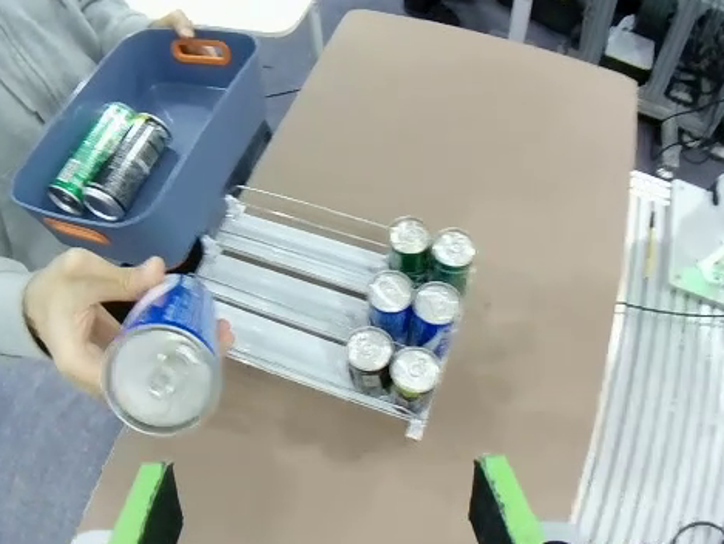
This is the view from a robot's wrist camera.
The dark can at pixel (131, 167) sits 54.2 cm from the camera.
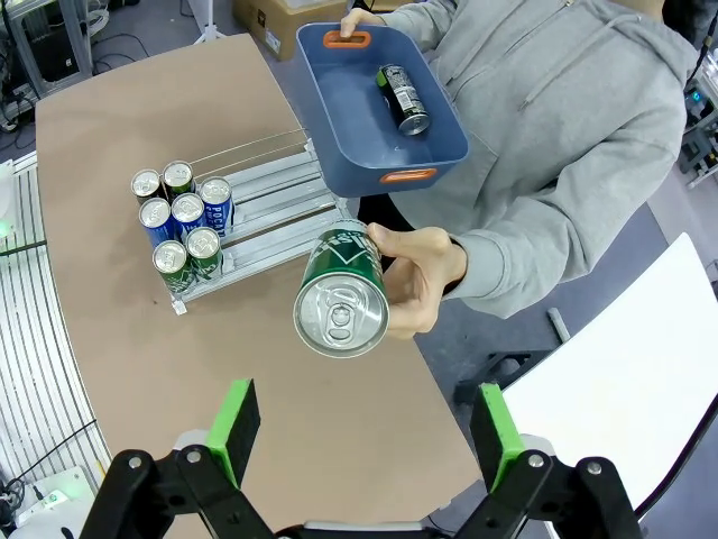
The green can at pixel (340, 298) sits 26.4 cm from the camera.
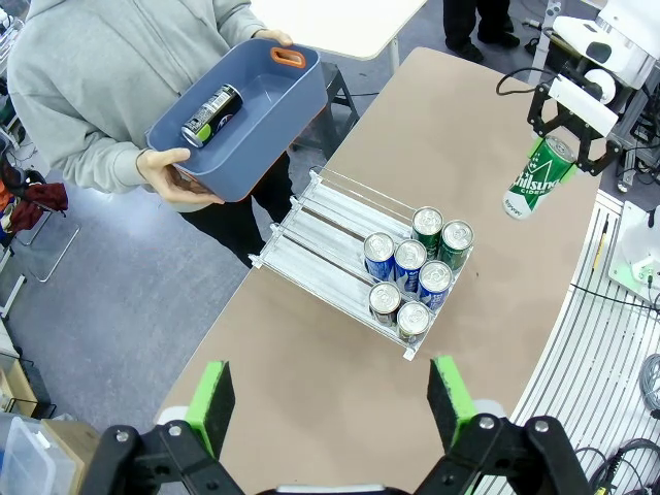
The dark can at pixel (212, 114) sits 58.1 cm from the camera.
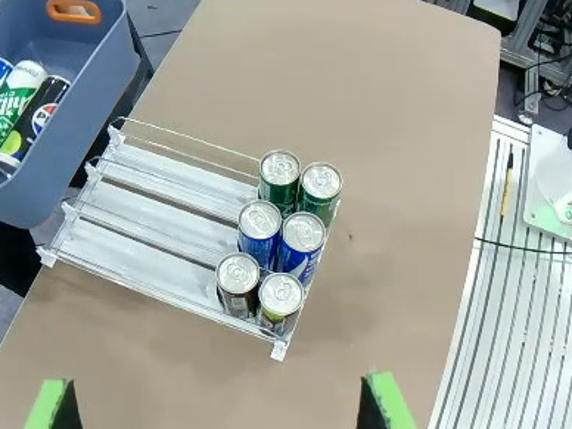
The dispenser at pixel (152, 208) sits 77.0 cm from the camera.
